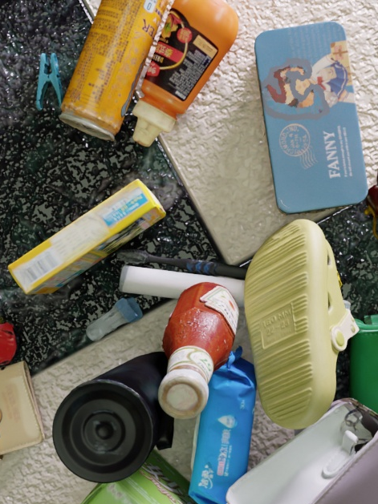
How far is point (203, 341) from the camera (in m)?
0.566
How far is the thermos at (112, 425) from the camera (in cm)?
59.7
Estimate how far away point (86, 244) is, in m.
0.660
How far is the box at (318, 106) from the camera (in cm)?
68.6
